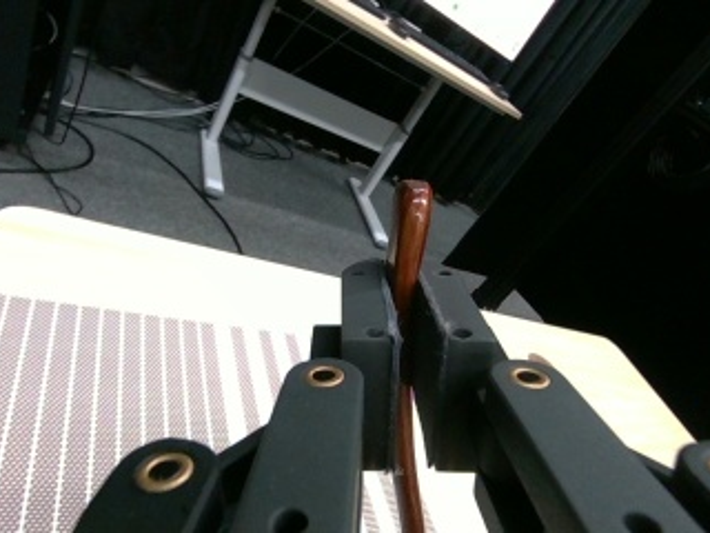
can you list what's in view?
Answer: gripper, brown stick-like object, table, striped mat, desk, screen, cables, dark curtains
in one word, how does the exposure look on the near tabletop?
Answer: bright
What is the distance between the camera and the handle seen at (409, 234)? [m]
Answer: 0.096m
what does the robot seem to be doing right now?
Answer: it's holding a thin, glossy brown wooden-looking utensil upright over a table.
